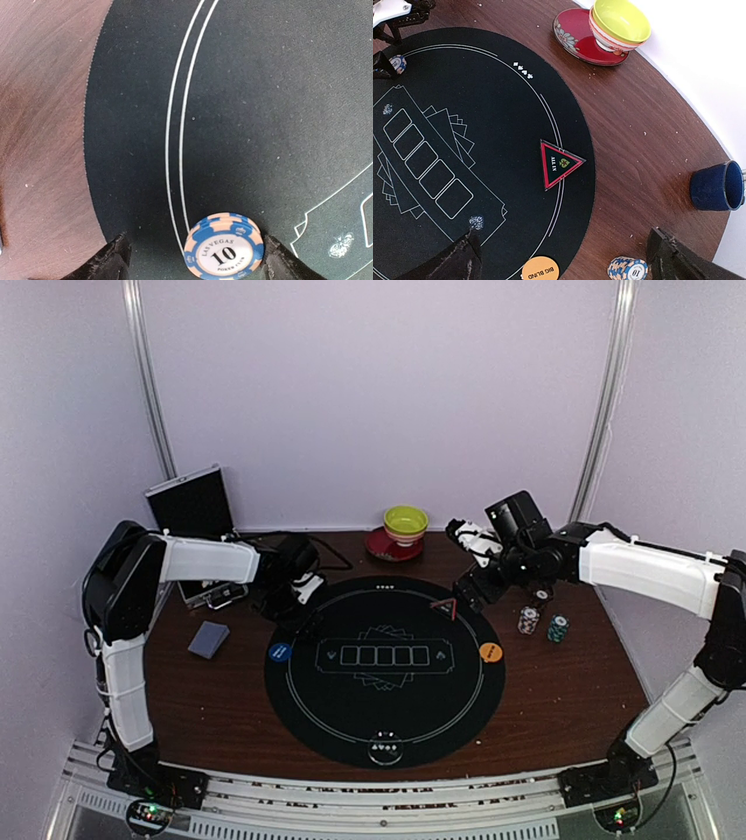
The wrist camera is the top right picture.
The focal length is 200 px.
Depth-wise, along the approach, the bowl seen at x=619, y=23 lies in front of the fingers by 32 centimeters.
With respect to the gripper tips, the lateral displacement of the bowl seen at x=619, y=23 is 11 centimeters right.
